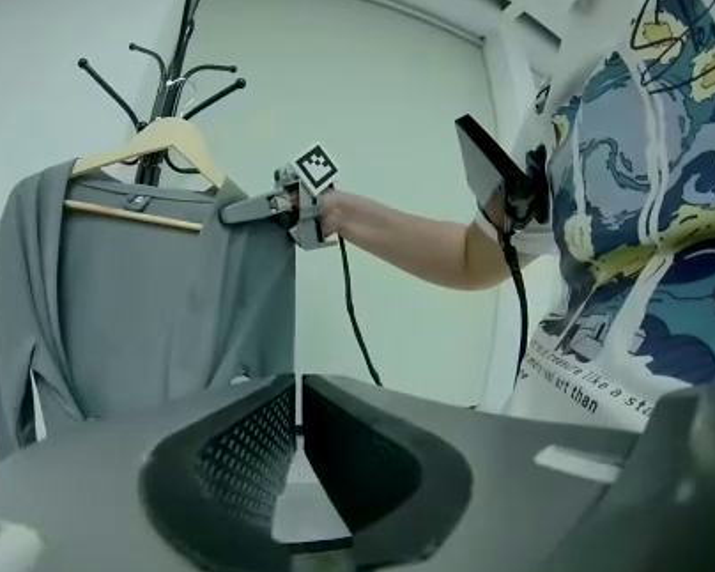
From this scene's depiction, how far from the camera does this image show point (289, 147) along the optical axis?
32.68 inches

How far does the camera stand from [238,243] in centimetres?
36.9

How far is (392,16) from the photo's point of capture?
0.939m

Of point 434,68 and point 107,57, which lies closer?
point 107,57

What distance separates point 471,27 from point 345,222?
5.242 ft

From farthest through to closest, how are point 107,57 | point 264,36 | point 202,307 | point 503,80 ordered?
point 503,80
point 264,36
point 107,57
point 202,307

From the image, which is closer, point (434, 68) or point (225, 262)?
point (225, 262)

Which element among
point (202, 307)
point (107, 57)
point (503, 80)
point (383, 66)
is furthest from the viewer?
point (503, 80)

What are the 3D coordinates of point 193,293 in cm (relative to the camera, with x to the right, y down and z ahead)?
(-24.2, 1.6, 35.2)

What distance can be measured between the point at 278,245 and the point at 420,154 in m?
0.869

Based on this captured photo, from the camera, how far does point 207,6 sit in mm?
636

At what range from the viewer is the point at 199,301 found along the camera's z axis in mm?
353

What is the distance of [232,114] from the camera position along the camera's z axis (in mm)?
743

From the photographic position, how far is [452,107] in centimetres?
108.0

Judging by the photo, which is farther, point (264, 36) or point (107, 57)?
point (264, 36)

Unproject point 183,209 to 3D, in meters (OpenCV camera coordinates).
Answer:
(-0.257, -0.110, 0.331)

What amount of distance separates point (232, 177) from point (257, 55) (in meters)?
0.525

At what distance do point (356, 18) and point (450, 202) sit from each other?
94.7 centimetres

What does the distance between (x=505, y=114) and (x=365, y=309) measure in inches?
46.37

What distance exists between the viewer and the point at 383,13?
92.1 centimetres

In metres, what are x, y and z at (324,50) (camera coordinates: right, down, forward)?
(-0.090, -0.951, 0.838)

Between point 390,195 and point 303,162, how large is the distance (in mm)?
688

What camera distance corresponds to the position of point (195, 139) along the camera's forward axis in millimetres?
300
